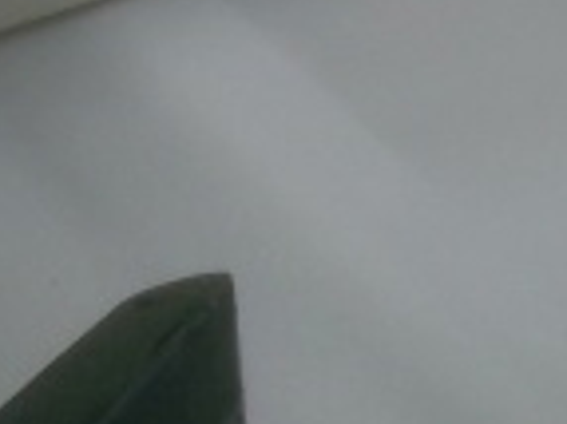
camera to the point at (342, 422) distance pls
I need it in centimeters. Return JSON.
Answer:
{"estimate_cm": 23.0}
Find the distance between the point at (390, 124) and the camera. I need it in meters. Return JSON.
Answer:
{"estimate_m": 0.312}
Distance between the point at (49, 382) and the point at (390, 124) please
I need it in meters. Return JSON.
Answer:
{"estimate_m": 0.243}
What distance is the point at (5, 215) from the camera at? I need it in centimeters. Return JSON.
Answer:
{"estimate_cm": 30.3}
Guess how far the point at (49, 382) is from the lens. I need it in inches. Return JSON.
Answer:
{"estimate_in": 3.2}
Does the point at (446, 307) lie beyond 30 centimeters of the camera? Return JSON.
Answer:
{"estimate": false}
